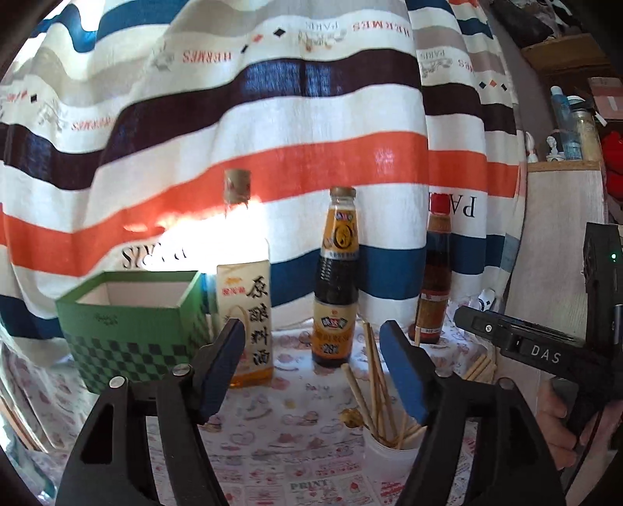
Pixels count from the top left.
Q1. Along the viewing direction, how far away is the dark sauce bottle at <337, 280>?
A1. 29.0 centimetres.

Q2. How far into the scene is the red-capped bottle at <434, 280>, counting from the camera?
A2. 34.8 centimetres.

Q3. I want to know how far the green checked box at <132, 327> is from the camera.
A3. 17.6 centimetres.

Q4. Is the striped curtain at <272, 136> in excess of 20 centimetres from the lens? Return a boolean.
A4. True

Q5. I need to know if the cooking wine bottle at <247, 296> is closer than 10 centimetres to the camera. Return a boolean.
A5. False

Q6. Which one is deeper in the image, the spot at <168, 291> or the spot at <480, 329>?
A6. The spot at <168, 291>.

